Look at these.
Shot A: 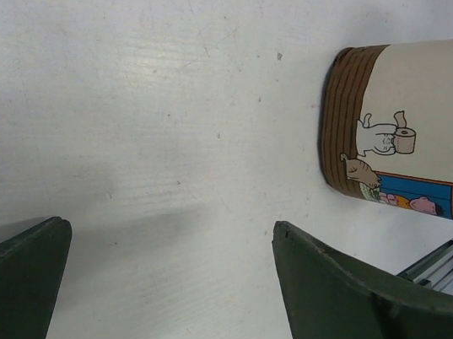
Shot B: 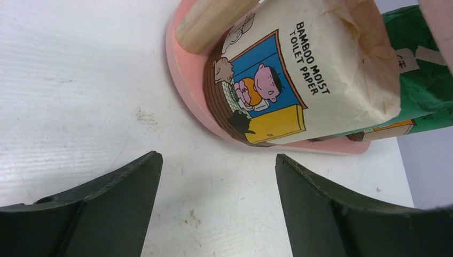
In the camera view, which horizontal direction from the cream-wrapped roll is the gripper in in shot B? left
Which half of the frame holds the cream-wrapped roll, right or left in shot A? right
